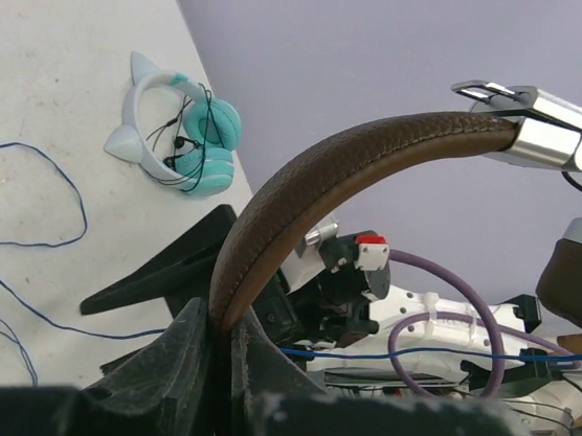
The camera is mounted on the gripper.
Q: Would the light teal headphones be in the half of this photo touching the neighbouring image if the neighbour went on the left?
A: yes
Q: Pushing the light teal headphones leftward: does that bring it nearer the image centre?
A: no
